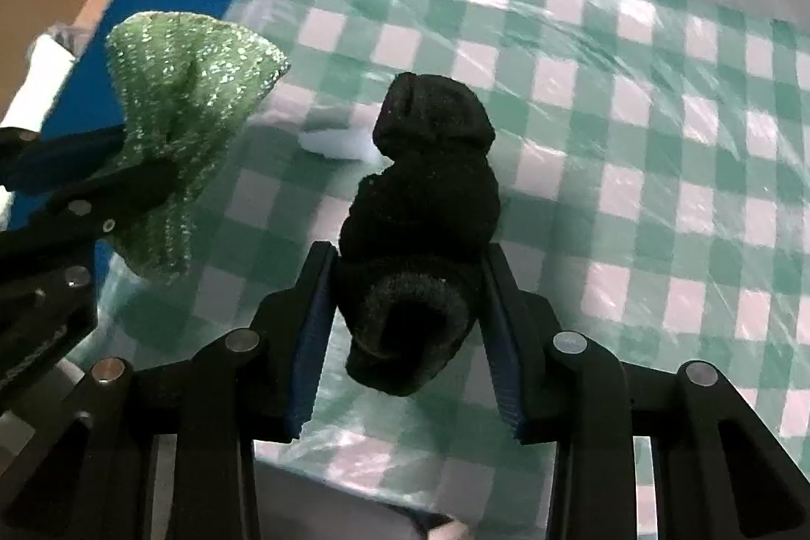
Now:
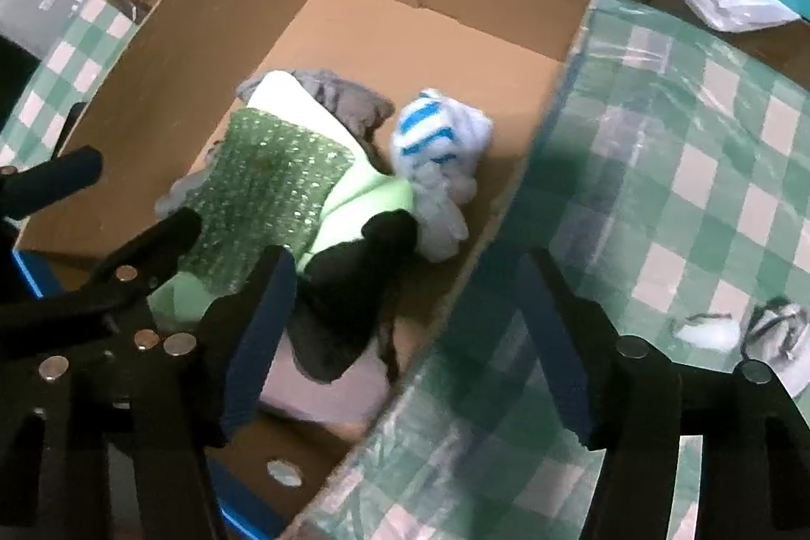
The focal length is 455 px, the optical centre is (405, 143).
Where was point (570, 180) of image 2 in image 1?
hidden
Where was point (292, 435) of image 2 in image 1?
hidden
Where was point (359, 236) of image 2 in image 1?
hidden
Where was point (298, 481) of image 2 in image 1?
hidden
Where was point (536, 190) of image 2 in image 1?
hidden
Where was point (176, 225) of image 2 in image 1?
moved
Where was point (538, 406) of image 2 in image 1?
[195, 220]
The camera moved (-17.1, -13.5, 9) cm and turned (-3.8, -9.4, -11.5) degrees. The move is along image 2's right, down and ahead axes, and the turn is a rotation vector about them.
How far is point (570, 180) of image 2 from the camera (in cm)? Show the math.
Same point in image 1: hidden, so can't triangulate
Depth by eye ~ 25.6 cm
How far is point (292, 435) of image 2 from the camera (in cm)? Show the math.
Same point in image 1: hidden, so can't triangulate
Depth by eye ~ 22.2 cm
